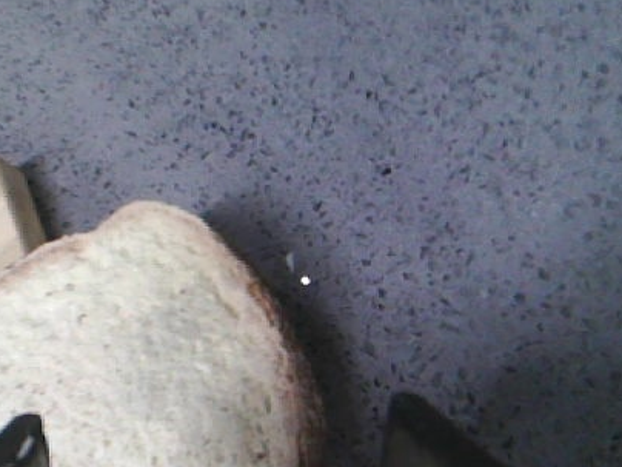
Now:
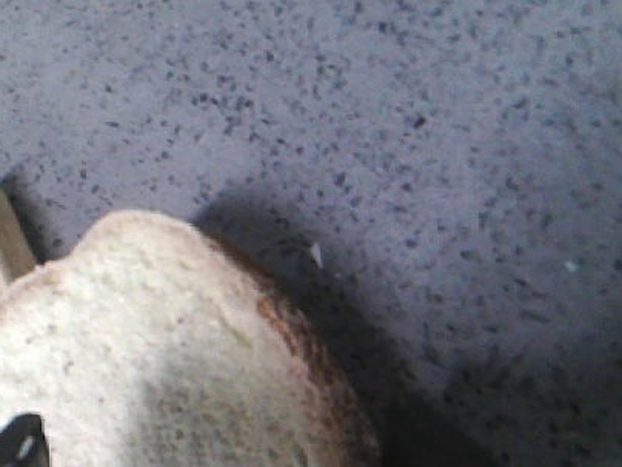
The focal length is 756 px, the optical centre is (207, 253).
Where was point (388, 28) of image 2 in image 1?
[373, 96]
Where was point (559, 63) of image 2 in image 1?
[497, 144]
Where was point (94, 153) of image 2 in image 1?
[111, 155]
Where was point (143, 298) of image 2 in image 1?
[154, 271]
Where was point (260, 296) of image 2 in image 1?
[251, 280]
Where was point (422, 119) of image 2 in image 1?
[388, 169]
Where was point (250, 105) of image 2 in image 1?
[252, 137]
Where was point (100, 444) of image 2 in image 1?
[101, 380]
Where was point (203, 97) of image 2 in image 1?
[214, 125]
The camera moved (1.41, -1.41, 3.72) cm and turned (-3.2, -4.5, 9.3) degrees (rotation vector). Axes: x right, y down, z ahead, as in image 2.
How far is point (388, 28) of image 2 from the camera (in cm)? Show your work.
Match in image 1: (373, 96)
Lens distortion: small
With the camera's turn undone = (373, 96) rotated by (3.2, 4.5, -9.3) degrees = (407, 17)
Shift in x = 407 − 388 = 19 px
Pixels from centre = 407 − 207 = 200 px
Depth = (focal length × move right − pixels from centre × move ahead) ÷ shift = (756 × 1.41 − 200 × 3.72) ÷ 19 = (1065.96 − 744) ÷ 19 = 321.96 ÷ 19 = 16.9 cm
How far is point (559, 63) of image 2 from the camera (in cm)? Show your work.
Match in image 1: (497, 144)
Lens distortion: small
With the camera's turn undone = (497, 144) rotated by (3.2, 4.5, -9.3) degrees = (545, 44)
Shift in y = 44 − 63 = -19 px
Pixels from centre = 44 − 253 = -209 px
Depth = (focal length × move down − pixels from centre × move ahead) ÷ shift = (756 × (-1.41) − (-209) × 3.72) ÷ (-19) = (-1065.96 − (-777.48)) ÷ (-19) = -288.48 ÷ (-19) = 15.2 cm
